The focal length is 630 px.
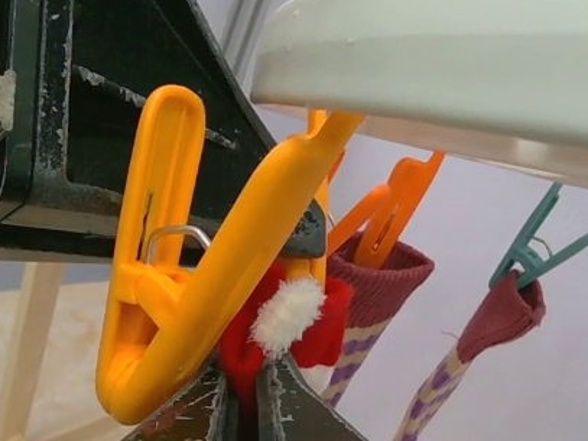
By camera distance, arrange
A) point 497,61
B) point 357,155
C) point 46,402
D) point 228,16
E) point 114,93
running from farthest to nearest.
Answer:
1. point 228,16
2. point 357,155
3. point 46,402
4. point 114,93
5. point 497,61

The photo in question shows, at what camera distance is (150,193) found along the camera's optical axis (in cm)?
10.7

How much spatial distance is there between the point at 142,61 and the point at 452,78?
0.273 feet

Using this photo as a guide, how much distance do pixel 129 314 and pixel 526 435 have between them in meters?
0.526

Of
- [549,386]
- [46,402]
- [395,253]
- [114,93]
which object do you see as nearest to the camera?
[114,93]

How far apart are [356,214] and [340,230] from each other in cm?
1.0

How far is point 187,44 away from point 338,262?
152 millimetres

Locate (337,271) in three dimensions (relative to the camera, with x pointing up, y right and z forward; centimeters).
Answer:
(-2.2, 1.9, 27.2)

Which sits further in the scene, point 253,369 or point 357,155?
point 357,155

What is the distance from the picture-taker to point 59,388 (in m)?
0.600

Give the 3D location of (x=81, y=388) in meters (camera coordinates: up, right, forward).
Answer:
(-0.169, -0.214, 0.612)

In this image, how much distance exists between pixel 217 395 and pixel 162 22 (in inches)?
3.19

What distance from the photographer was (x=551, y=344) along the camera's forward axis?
1.756 ft

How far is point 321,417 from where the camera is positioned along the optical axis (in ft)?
0.301

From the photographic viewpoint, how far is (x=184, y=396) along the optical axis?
0.100m

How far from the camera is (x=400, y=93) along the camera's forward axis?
69 mm

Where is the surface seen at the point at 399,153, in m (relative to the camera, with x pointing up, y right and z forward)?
(0.066, 0.105, 0.640)

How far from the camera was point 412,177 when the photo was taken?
0.283 m

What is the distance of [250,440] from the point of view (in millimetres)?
105

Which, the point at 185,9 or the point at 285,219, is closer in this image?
the point at 285,219

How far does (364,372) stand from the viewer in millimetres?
667

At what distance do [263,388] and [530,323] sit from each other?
0.222m

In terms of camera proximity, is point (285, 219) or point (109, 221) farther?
point (109, 221)
